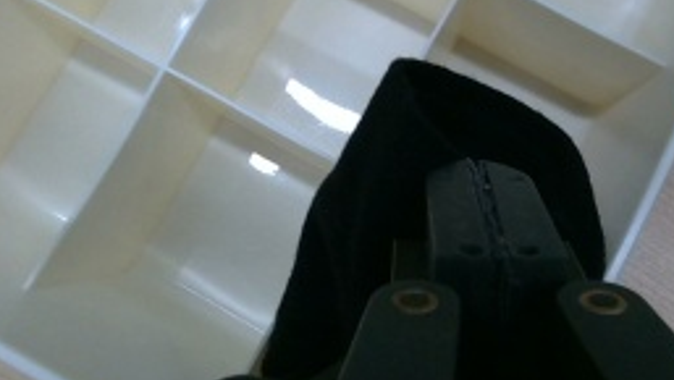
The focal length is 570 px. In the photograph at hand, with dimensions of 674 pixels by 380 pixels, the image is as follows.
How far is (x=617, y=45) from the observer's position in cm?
13.9

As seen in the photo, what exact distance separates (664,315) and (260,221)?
0.14 metres

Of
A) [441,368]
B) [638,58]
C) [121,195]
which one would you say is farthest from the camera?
[121,195]

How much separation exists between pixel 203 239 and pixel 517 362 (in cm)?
13.8

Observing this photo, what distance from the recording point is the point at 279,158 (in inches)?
7.67

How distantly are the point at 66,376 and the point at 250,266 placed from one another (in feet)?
0.26

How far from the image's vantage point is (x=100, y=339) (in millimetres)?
148

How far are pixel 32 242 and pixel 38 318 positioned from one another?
0.226 feet

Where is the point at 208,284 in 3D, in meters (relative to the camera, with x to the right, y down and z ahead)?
(-0.040, 0.030, 0.194)

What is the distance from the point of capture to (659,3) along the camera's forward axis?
17.8 cm

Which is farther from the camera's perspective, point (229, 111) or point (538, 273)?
point (229, 111)

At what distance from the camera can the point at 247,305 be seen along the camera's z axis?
0.630 feet

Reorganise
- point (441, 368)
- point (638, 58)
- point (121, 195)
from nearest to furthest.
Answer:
1. point (441, 368)
2. point (638, 58)
3. point (121, 195)

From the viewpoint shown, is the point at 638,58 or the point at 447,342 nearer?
the point at 447,342

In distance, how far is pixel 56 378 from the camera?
0.387 feet

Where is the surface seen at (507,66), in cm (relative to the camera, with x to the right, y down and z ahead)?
(5.8, -4.2, 18.6)

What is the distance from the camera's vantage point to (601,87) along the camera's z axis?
0.538ft

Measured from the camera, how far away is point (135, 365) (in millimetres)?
144

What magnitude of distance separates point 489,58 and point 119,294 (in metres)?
0.14

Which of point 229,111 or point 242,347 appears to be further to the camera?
point 242,347

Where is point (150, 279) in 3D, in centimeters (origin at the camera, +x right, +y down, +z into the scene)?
(-5.9, 2.9, 19.6)

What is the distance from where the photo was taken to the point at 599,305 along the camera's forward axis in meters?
0.07

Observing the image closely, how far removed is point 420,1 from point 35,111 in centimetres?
13.4
